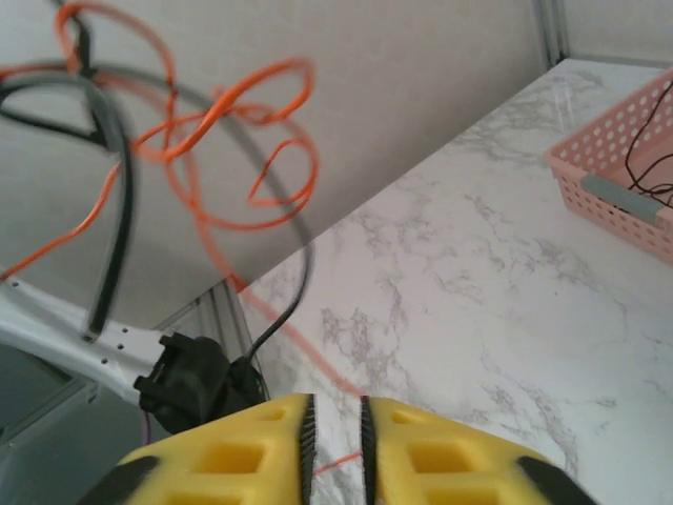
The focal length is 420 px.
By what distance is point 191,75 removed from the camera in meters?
0.574

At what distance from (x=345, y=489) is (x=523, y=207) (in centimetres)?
38.8

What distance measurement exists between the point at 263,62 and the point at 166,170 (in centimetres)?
21.5

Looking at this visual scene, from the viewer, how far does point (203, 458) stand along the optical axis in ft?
0.216

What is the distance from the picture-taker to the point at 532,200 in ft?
1.728

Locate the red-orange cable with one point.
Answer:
[227,141]

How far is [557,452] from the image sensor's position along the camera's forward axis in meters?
0.328

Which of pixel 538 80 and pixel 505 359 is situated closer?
pixel 505 359

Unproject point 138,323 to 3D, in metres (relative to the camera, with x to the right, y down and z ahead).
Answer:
(-0.352, 0.120, 0.733)

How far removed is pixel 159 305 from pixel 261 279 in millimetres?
196

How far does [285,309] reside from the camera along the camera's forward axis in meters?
0.614

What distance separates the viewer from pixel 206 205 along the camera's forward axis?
673 mm

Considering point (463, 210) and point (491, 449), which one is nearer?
point (491, 449)

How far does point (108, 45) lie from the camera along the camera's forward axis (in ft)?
1.718

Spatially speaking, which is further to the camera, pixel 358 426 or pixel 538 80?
pixel 538 80

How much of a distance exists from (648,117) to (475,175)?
0.213 metres

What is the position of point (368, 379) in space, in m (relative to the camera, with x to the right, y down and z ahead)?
(0.035, 0.137, 0.461)

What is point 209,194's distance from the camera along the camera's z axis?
666mm
